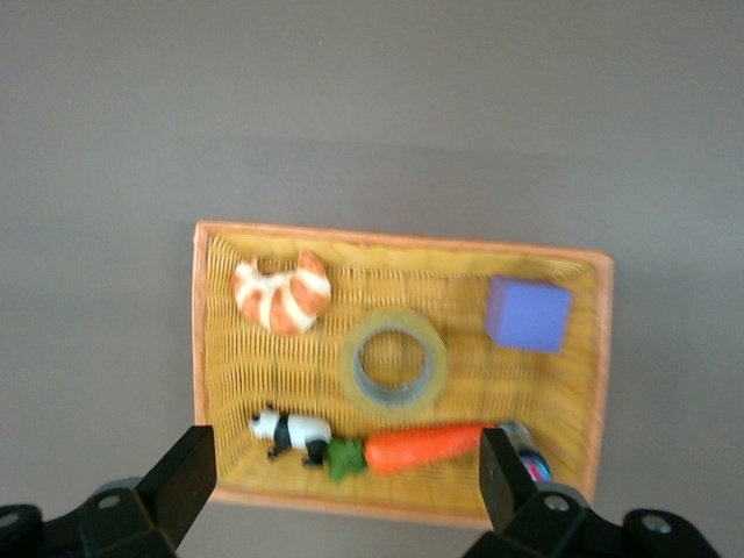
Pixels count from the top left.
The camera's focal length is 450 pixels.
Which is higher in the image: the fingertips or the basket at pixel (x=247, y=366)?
the basket at pixel (x=247, y=366)
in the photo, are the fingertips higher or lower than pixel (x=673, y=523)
higher
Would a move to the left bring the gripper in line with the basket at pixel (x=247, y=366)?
yes
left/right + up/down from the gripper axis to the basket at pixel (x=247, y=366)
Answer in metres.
0.134 to the left, then 0.060 down
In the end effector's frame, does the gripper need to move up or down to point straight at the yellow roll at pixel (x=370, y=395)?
down
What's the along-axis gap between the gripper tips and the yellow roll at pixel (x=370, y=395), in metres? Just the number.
0.290
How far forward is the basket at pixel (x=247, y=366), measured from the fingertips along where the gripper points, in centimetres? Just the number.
33.5
